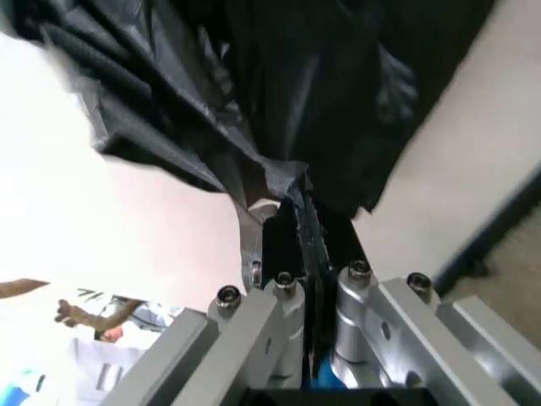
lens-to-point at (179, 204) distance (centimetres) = 47.1
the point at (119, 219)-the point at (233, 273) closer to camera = point at (119, 219)
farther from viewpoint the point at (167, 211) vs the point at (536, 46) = point at (167, 211)
